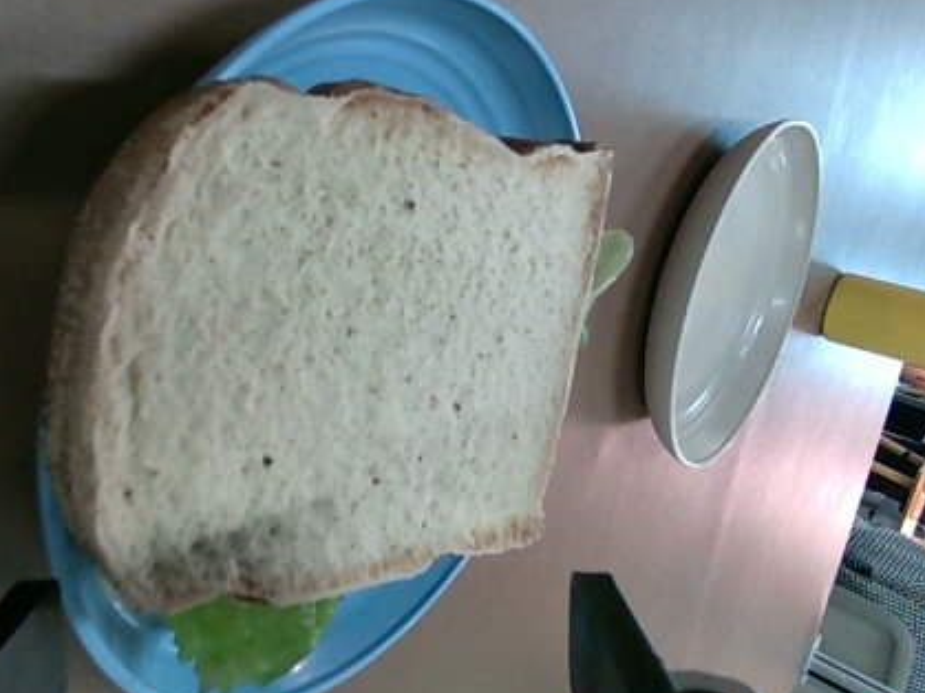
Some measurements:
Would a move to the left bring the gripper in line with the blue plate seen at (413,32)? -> no
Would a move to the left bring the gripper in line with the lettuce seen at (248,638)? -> yes
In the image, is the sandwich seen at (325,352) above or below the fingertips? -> The sandwich seen at (325,352) appears above the fingertips in the image.
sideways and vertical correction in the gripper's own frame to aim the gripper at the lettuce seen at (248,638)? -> Go 1.8 centimeters to the left and 2.0 centimeters down.
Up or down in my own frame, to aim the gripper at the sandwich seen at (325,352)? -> It's up in the gripper's frame.
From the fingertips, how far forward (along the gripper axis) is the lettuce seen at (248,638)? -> The lettuce seen at (248,638): 2.1 centimeters.
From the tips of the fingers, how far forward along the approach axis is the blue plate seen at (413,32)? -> Close to 6.7 centimeters.
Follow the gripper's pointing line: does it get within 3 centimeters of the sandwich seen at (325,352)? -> no
